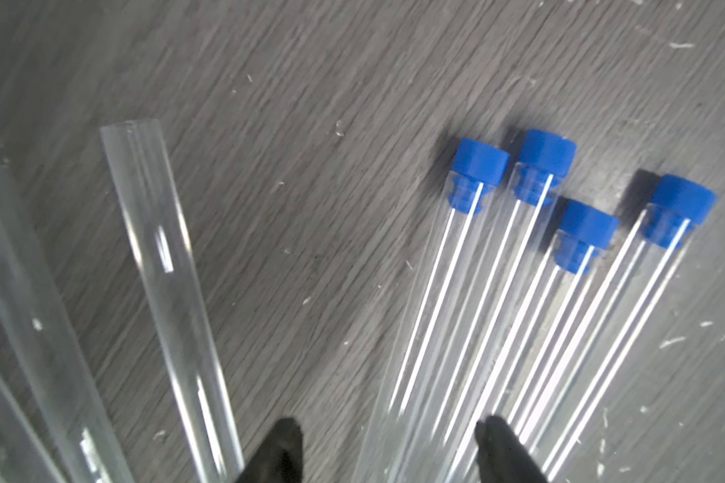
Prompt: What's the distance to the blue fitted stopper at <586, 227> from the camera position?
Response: 0.132 meters

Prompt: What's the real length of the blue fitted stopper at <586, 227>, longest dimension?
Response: 0.020 meters

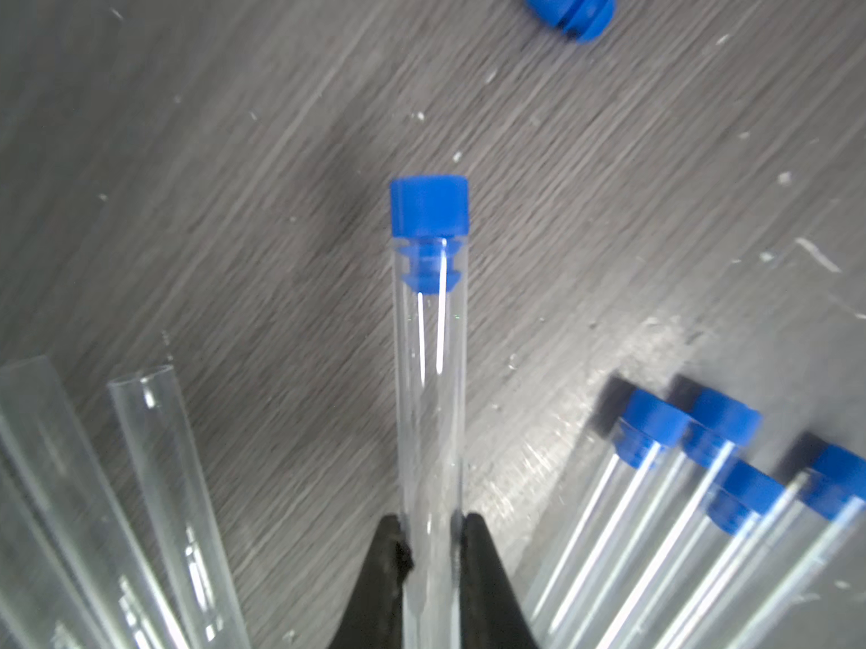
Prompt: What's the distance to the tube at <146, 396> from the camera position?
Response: 0.115 meters

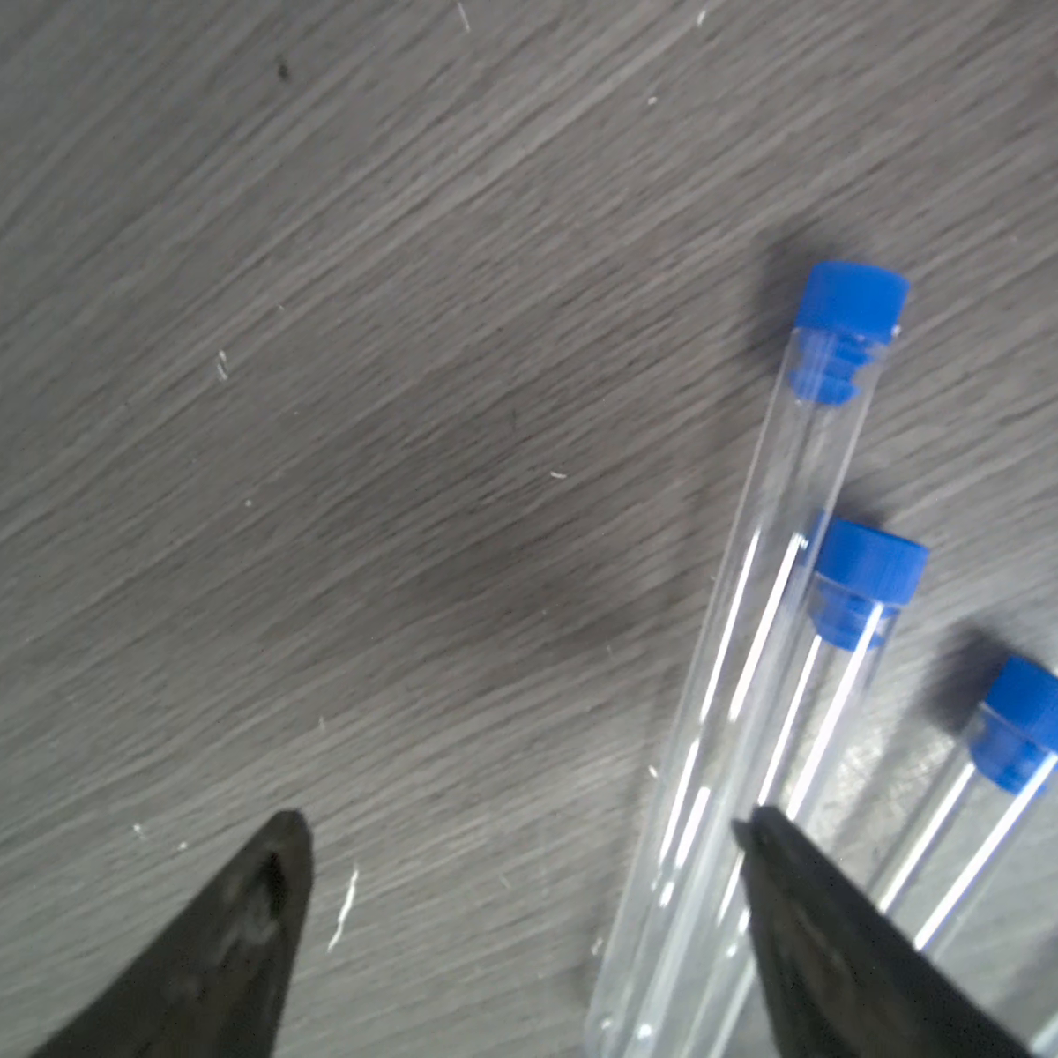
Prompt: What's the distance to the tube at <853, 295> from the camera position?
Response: 0.097 meters

